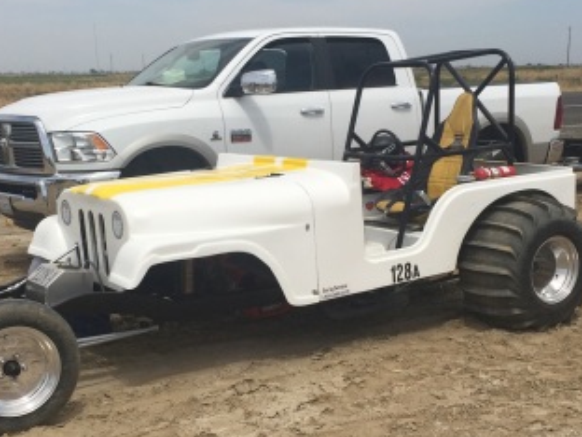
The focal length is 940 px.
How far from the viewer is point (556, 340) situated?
5903 millimetres

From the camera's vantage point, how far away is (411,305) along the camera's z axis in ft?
22.7

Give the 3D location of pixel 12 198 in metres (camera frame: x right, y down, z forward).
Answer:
(-2.36, -0.17, 7.96)

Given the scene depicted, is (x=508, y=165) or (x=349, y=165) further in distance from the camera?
(x=508, y=165)

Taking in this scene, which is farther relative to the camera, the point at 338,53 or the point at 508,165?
the point at 338,53

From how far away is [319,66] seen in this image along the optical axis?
29.0 ft

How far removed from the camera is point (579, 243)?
20.6 feet

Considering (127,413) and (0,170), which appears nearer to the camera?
(127,413)

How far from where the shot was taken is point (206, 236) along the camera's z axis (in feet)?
16.3

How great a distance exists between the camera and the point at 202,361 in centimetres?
566

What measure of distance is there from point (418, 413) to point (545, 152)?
260 inches

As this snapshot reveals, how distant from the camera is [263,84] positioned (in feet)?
25.7

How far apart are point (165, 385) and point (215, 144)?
10.6ft

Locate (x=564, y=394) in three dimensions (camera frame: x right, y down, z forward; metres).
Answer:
(1.44, 0.93, 4.95)

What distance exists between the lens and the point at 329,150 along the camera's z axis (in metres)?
8.75

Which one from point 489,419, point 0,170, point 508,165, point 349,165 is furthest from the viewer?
point 0,170

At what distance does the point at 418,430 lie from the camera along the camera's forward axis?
4.50 meters

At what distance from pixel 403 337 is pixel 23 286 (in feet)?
7.91

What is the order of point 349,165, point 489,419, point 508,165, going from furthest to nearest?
1. point 508,165
2. point 349,165
3. point 489,419

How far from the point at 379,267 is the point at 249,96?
3169 mm

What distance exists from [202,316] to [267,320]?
3.74 feet

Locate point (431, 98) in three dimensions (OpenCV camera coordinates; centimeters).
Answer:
(95, -81, 645)

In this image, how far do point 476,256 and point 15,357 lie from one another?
9.83 ft
